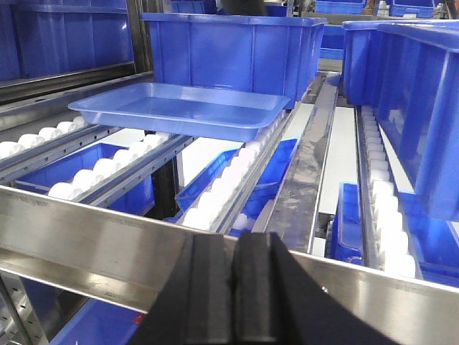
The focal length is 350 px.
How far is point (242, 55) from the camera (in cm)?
73.9
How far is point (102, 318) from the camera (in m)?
0.751
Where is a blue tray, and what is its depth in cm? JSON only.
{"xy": [180, 109], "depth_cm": 68.0}
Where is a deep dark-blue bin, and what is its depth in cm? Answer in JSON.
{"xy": [229, 54], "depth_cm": 74.8}
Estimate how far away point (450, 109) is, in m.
0.327
